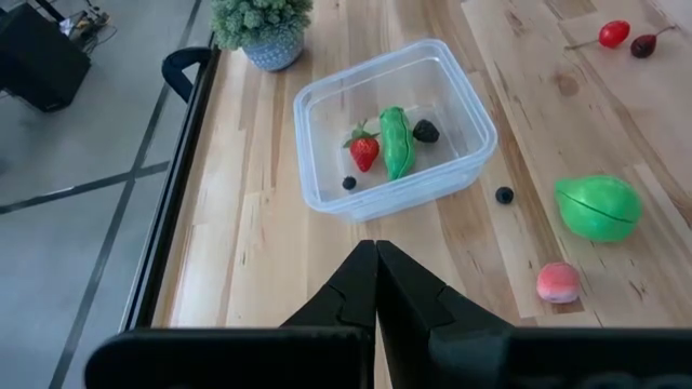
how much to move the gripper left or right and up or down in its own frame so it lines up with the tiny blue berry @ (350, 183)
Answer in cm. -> 0.9 cm left, 5.6 cm down.
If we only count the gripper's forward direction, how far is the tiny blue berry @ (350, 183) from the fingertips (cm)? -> 25.5 cm.
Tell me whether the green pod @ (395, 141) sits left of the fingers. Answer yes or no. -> No.
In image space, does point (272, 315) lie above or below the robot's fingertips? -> Below.
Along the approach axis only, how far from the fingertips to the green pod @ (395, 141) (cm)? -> 25.4 cm.
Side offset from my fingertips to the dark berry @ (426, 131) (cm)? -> 6.9 cm right.
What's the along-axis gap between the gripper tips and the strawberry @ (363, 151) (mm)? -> 263 mm.
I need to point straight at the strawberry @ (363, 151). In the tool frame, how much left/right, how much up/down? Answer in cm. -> 0.5 cm right, 2.4 cm down.
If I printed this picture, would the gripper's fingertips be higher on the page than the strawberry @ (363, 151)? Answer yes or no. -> No.
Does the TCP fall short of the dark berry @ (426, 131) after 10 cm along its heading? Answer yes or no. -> Yes.
